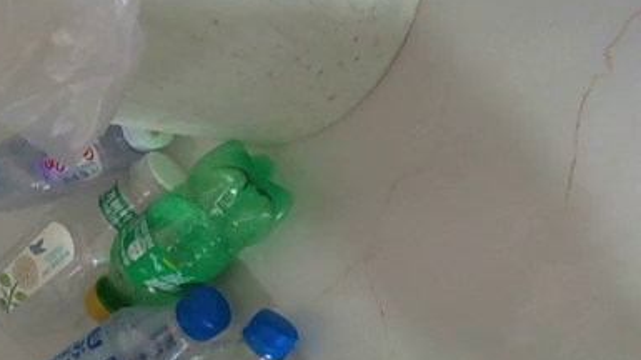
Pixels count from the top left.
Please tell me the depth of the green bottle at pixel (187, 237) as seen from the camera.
Approximately 38.6 cm.
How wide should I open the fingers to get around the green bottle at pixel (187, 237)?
Approximately 5.8 cm.
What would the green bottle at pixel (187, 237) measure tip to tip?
Approximately 16.0 cm.
